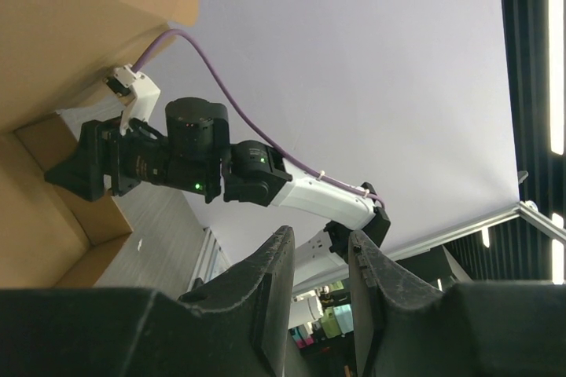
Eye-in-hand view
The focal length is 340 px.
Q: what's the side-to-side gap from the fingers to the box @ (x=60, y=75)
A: Approximately 10.3in to the left.
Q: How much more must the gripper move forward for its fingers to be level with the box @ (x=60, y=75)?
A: Looks like 8.8in.
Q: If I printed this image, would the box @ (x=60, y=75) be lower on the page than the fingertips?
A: No.
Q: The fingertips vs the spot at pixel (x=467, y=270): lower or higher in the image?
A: In the image, the fingertips appear higher than the spot at pixel (x=467, y=270).
